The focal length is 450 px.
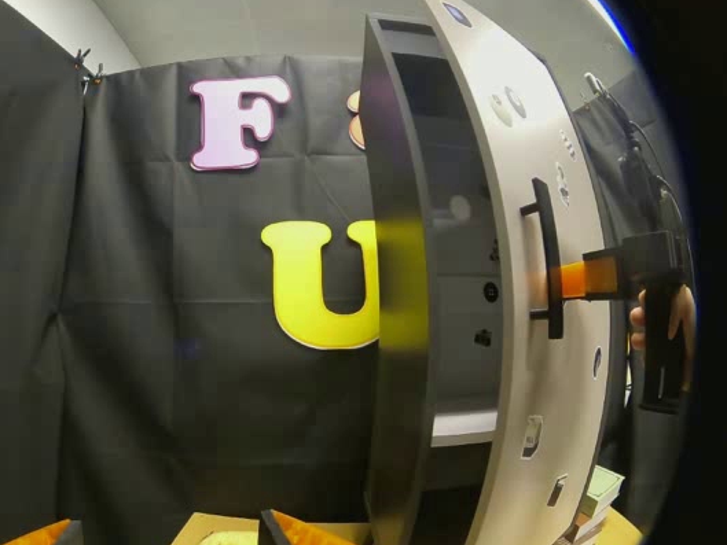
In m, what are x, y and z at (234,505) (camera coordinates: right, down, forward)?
(-0.245, 0.603, 0.837)

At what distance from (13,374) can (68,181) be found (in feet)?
2.257

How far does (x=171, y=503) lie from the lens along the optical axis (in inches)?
33.01

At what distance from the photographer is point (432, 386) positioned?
486 mm

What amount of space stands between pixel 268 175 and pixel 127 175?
40.6 cm

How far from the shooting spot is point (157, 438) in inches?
33.84

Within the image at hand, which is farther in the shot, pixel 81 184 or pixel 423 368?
pixel 81 184

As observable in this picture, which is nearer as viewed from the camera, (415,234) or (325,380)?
(415,234)

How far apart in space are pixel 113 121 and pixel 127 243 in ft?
1.672

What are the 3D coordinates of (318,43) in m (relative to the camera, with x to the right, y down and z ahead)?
(-0.133, -1.913, 2.865)

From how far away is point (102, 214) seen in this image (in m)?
1.016

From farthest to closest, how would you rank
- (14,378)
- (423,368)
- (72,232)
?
(72,232), (14,378), (423,368)

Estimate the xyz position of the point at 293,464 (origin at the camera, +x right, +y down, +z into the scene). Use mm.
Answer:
(-123, 472, 867)

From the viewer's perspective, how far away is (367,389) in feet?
3.010

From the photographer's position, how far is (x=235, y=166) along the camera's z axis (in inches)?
41.70

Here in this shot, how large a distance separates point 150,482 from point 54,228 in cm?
82.4

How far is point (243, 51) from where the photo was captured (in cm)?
296.3

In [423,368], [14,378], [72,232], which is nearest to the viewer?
[423,368]

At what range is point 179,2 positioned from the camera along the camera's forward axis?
2329 mm

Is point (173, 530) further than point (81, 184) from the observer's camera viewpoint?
No

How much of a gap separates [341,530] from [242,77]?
1361 millimetres

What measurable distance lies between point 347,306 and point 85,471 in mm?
805

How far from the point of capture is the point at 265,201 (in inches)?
40.68
